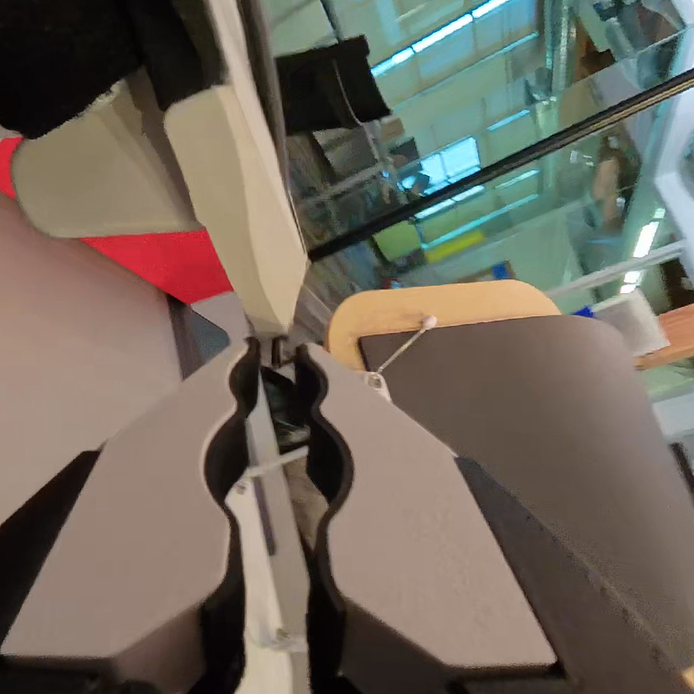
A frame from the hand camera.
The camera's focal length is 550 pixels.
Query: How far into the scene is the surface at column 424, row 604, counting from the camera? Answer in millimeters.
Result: 69 mm.
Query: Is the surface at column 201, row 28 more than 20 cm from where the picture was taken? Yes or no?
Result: No.
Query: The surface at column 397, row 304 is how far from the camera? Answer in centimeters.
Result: 43.7 cm.
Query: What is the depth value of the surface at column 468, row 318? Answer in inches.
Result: 18.2 in.
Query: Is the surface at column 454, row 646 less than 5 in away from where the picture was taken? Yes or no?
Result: Yes.
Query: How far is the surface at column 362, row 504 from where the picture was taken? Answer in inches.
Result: 3.3 in.
